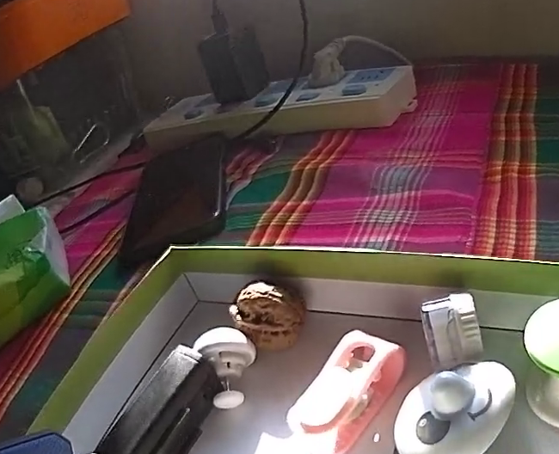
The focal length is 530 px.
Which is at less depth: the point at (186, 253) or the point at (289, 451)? point at (289, 451)
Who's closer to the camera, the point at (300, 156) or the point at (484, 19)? point at (300, 156)
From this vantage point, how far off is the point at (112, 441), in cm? 17.5
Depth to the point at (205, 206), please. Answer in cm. 34.7
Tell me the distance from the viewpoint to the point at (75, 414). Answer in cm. 20.5
